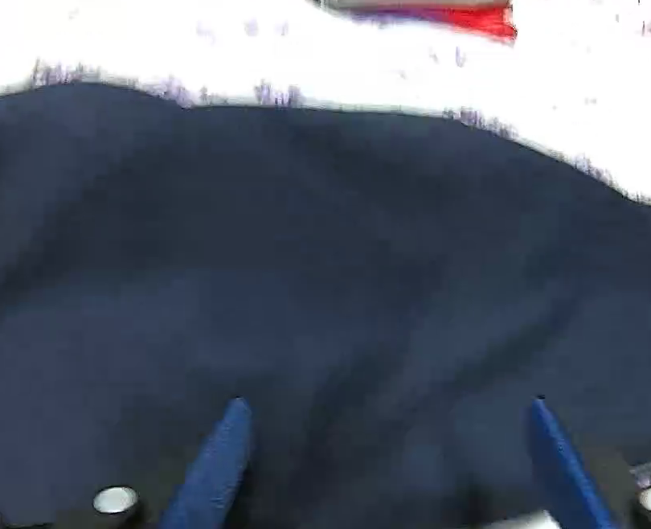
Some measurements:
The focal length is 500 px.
From where the camera sits, does point 360,414 lie nearer than point 597,289? Write 1 for yes and 0 for no. -> 1
Point 174,497 vs point 620,15, which is nearer the lens? -> point 174,497
Estimate the camera's range to point 87,398. [cm] -> 13.6 cm
Distance between point 423,26 and point 597,289 please
[cm] -> 33.7 cm
What distance is point 426,289 from the camera at in cm? -> 19.9 cm
Length of the straight line joining point 426,289 and point 620,15 in cm? -> 85.4 cm
What is the Euclidean distance between point 174,497 and point 360,414 in cm? -> 9.3 cm
Looking at this photo, what's the depth of point 423,26 in cm? -> 44.3 cm
